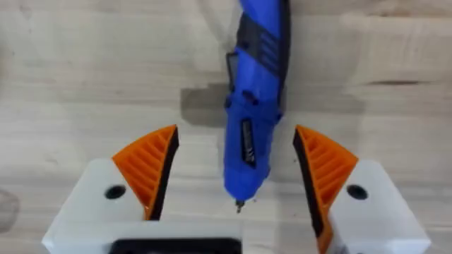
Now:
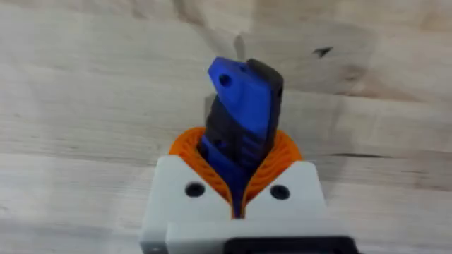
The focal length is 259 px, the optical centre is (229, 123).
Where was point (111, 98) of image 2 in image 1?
[149, 38]
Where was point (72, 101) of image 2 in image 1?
[113, 44]
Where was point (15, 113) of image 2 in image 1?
[62, 61]
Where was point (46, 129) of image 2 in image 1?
[90, 75]
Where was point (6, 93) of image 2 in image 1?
[54, 40]
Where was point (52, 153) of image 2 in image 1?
[96, 100]
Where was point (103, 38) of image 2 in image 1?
out of view
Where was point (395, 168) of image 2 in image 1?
[435, 96]
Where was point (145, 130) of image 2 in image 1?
[181, 70]
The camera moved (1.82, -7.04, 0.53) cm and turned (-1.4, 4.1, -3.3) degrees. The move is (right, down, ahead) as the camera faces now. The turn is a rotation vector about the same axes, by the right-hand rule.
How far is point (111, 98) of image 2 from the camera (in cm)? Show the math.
Match in image 1: (149, 38)
Lens distortion: small
Without the rotation = (149, 38) rotated by (1.4, -4.1, 3.3) degrees = (133, 24)
Shift in y = 24 - 98 = -74 px
Pixels from centre = 24 - 123 = -99 px
Depth = (focal length · move down - pixels from centre · move ahead) / shift = (259 · (-7.04) - (-99) · 0.53) / (-74) = (-1823.36 - (-52.47)) / (-74) = -1770.89 / (-74) = 23.9 cm
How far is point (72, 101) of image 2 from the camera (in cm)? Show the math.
Match in image 1: (113, 44)
Lens distortion: small
Without the rotation = (113, 44) rotated by (1.4, -4.1, 3.3) degrees = (94, 27)
Shift in y = 27 - 101 = -74 px
Pixels from centre = 27 - 123 = -96 px
Depth = (focal length · move down - pixels from centre · move ahead) / shift = (259 · (-7.04) - (-96) · 0.53) / (-74) = (-1823.36 - (-50.88)) / (-74) = -1772.48 / (-74) = 24.0 cm
